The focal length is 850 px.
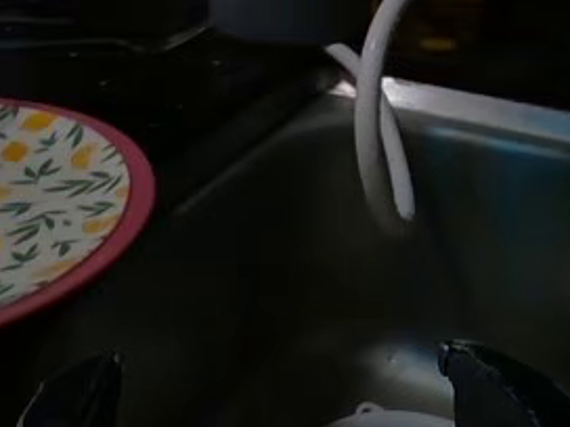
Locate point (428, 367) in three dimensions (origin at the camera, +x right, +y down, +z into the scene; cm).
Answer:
(9.5, 10.4, 57.1)

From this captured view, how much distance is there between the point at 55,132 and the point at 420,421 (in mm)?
287

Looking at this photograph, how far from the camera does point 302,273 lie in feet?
1.748

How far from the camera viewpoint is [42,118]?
393 millimetres

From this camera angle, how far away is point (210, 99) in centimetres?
47.7

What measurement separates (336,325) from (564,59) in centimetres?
22.1

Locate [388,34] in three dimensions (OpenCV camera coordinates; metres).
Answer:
(0.044, -0.078, 0.371)

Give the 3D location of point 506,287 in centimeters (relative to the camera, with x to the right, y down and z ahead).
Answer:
(13.6, 4.6, 53.4)

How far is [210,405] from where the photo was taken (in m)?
0.490

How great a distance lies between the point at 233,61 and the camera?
1.720 feet

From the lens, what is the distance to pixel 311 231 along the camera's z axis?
521 mm

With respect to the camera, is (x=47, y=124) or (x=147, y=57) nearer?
(x=47, y=124)

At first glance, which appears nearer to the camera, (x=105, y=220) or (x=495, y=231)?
(x=105, y=220)

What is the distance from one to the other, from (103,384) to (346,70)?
1.548 ft

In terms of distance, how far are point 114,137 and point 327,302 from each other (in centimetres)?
23.2

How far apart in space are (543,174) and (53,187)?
286 mm

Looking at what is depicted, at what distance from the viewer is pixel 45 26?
1.827ft

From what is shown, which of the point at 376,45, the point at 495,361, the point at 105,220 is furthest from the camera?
the point at 376,45

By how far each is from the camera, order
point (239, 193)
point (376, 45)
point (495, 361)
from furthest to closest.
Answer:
point (239, 193) > point (376, 45) > point (495, 361)

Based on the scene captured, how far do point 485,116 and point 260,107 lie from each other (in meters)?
0.132

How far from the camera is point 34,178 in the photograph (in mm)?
352

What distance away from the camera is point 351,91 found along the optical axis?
539 mm

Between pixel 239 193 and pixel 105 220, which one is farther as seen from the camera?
pixel 239 193
